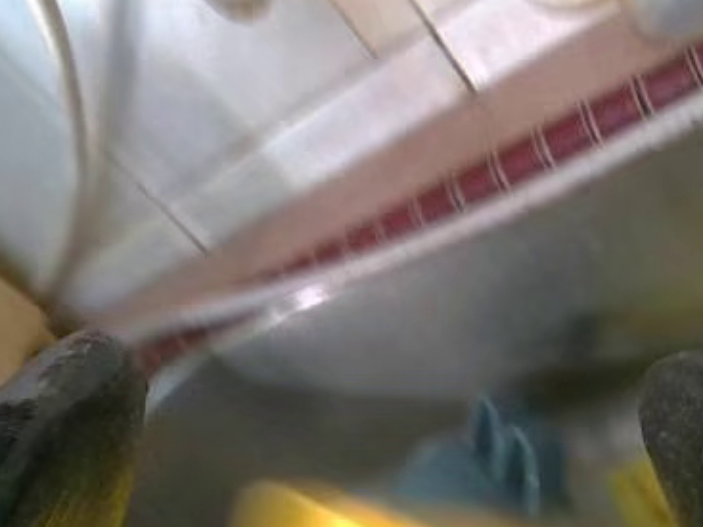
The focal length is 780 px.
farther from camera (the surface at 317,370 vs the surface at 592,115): The surface at 317,370
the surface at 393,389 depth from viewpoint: 37.8 centimeters
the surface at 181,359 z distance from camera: 40.0 centimeters
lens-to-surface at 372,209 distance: 35.5 centimeters
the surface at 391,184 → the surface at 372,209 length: 1.5 centimeters
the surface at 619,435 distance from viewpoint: 34.8 centimeters
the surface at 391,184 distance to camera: 35.9 centimeters
